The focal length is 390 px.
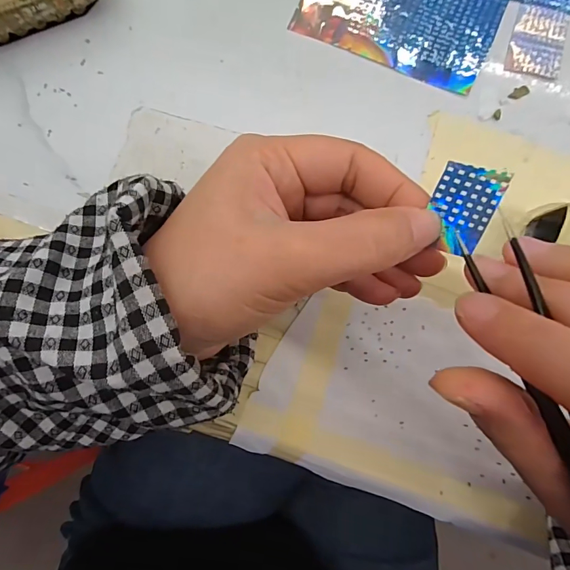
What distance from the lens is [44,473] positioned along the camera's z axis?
0.684m

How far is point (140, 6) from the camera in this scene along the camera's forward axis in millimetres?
217

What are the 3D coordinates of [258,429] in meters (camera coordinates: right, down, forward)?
(-0.015, 0.075, 0.201)

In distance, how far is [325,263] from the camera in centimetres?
12.0

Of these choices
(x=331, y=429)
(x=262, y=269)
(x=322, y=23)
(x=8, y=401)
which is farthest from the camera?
(x=322, y=23)

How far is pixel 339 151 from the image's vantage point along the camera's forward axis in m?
0.147

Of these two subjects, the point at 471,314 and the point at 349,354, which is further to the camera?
the point at 349,354

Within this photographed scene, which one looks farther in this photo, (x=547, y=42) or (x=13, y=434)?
(x=547, y=42)

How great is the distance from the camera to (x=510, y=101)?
22.8 cm

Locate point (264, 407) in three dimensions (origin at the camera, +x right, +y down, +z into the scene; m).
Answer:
(-0.012, 0.063, 0.200)

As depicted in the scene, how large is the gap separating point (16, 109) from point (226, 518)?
33.1 centimetres

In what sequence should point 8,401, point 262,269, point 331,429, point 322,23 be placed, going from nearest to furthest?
point 262,269 → point 8,401 → point 331,429 → point 322,23

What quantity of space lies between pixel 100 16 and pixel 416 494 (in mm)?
315

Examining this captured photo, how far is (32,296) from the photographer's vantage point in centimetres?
12.0

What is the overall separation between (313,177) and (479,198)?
0.056 m

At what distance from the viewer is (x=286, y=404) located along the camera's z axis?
0.202 m

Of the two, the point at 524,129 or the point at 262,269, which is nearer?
the point at 262,269

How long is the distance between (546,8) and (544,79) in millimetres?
41

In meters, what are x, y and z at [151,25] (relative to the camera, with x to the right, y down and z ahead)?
(-0.078, -0.149, 0.216)

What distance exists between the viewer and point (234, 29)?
0.221 m

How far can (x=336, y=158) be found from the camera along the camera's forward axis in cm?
14.7

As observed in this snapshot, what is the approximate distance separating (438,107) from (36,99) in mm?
226

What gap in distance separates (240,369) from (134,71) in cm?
17.8
